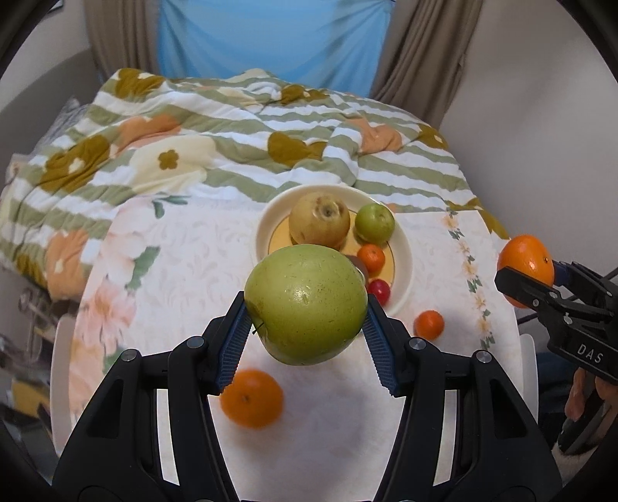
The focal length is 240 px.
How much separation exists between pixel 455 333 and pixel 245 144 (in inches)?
26.66

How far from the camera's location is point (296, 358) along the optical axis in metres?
0.085

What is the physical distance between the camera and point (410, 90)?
1113 mm

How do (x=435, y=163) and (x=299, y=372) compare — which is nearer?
(x=299, y=372)

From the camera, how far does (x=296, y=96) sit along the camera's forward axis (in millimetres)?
930

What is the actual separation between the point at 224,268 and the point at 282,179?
0.391 meters

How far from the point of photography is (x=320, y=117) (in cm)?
84.7

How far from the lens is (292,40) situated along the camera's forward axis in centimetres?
99.4

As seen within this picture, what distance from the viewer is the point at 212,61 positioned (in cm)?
104.2

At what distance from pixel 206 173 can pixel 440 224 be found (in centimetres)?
59.1

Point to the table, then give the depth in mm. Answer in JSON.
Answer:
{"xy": [185, 271], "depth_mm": 257}

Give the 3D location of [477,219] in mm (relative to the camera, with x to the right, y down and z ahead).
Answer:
(335, -32, 383)

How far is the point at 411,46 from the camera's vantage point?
84.7 centimetres

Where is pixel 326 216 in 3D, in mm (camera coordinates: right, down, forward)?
(21, -21, 257)

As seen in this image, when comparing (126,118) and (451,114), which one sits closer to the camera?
(126,118)

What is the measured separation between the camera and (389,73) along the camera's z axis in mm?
1055

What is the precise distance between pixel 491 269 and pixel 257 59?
1.446 meters

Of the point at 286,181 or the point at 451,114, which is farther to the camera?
the point at 451,114
